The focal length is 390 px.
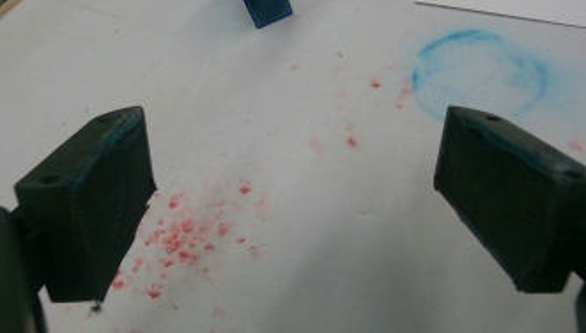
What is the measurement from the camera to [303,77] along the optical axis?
175mm

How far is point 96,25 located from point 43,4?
10.0 centimetres

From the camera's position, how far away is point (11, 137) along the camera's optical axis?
0.224 m

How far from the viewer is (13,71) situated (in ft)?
0.882

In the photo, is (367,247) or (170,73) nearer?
(367,247)

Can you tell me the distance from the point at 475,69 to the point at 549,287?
96 millimetres

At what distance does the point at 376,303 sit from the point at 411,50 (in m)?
0.105

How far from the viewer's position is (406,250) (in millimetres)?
122

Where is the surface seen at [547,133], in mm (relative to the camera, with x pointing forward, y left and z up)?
(128, -83, 11)

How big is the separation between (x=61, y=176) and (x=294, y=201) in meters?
0.087

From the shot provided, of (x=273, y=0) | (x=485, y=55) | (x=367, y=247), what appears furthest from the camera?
(x=273, y=0)

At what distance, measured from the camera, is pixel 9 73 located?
0.268m

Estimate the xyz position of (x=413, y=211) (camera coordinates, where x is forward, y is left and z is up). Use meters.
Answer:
(0.128, -0.039, -0.015)

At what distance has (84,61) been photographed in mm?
244

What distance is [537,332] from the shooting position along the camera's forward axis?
4.03 inches

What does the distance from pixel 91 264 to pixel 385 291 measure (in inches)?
3.25

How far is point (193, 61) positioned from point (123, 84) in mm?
46

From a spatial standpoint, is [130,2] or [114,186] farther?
[130,2]

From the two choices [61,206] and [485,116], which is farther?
[485,116]

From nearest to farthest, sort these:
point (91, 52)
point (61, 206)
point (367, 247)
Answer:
point (61, 206) < point (367, 247) < point (91, 52)

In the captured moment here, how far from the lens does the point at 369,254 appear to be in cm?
12.5

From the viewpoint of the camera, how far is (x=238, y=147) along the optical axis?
6.50 inches

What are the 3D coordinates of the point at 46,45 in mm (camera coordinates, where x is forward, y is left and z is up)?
(274, 184, 90)
